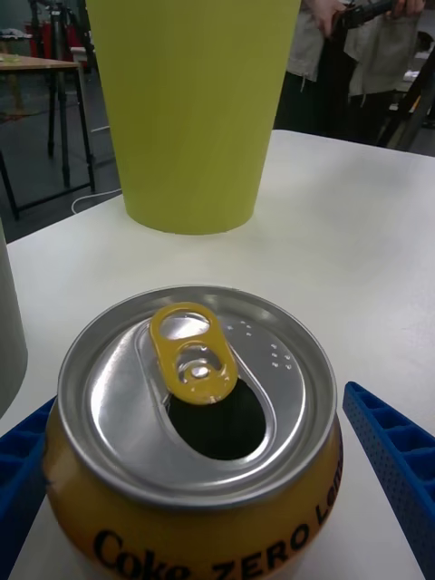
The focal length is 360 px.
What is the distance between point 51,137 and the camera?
108.39 inches

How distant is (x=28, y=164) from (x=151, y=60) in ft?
9.578

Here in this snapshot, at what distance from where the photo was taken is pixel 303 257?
0.369 m

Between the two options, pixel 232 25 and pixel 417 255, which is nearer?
pixel 232 25

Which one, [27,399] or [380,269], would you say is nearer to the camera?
[27,399]

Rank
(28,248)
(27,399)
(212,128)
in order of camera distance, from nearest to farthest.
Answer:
(27,399) < (212,128) < (28,248)

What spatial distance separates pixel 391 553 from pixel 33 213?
7.926ft

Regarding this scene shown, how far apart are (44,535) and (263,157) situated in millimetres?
369

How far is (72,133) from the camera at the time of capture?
9.962 feet

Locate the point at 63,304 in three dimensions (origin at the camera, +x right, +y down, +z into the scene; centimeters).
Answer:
(-12.2, 1.0, 28.4)

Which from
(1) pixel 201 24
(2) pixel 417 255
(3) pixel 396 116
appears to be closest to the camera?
(1) pixel 201 24

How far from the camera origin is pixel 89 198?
7.910ft

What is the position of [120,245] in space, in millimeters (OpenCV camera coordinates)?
(-98, -48, 366)

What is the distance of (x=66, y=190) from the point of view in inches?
93.19

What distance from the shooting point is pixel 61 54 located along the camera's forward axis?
2233 mm

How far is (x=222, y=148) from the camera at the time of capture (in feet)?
1.102

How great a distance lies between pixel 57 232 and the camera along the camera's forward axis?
37.9cm

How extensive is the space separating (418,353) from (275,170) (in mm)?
417

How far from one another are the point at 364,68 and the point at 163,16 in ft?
4.605

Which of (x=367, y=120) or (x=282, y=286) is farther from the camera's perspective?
(x=367, y=120)

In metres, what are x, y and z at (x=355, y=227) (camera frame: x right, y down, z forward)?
(0.172, -0.079, 0.436)

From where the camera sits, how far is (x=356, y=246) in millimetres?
395

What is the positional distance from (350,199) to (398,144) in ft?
3.063
